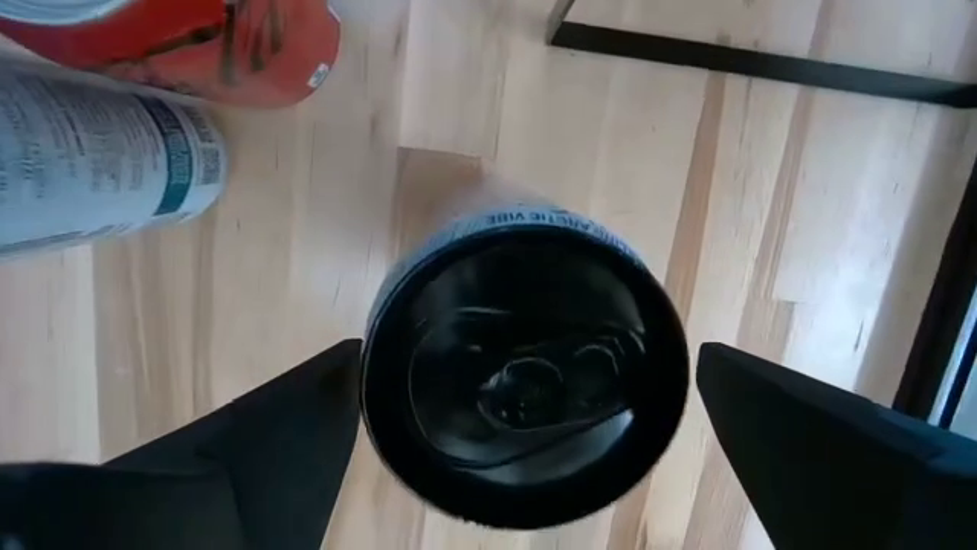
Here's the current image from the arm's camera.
The red can at (241,52), relative to the gripper: left side or right side?
left
Report the red can at (241,52)'s offset above or below the gripper's aim line in the gripper's frame. Give it in centimeters.
6.5 up
What's the camera's distance to the red can at (241,52)? Give it in centimeters. Digits only.
13.1
